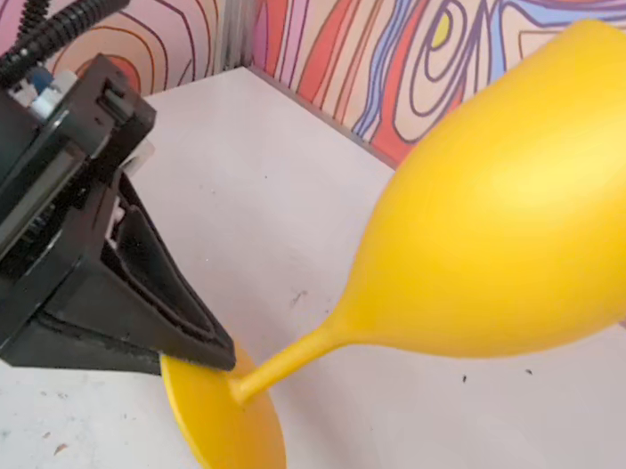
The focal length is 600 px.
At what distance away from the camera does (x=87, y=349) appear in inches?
7.07

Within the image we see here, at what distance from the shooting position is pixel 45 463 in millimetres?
342

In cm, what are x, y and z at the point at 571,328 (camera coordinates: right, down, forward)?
(7.1, 2.4, 17.7)

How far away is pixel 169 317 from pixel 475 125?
0.11 metres

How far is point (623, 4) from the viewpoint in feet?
1.60

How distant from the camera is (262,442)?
0.727 feet

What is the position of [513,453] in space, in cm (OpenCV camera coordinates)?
(12.9, 13.5, 41.7)

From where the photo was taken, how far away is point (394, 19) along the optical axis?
0.63 metres

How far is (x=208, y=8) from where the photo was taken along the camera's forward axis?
72.9 centimetres

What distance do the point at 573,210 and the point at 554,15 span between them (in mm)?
426

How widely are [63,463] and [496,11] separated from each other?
0.49 meters

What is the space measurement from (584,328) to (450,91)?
0.47 metres

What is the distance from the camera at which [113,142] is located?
191mm

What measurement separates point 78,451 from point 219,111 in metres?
0.40

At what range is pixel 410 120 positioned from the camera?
655 mm

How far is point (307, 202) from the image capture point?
570 millimetres

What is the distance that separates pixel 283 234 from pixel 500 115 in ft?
1.20

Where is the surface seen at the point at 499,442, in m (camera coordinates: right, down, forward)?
(0.121, 0.129, 0.419)
